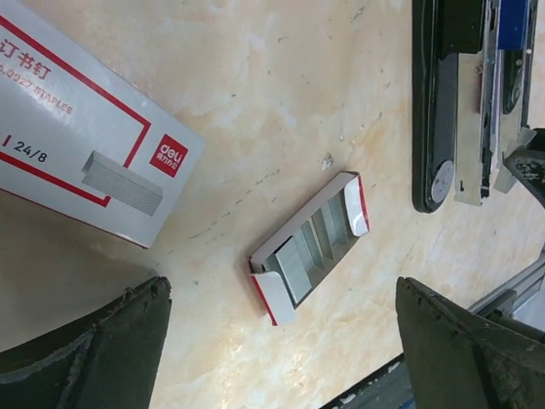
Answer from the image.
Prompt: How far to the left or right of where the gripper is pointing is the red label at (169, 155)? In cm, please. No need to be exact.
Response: Left by 3 cm.

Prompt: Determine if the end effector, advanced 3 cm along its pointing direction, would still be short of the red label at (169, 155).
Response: No.

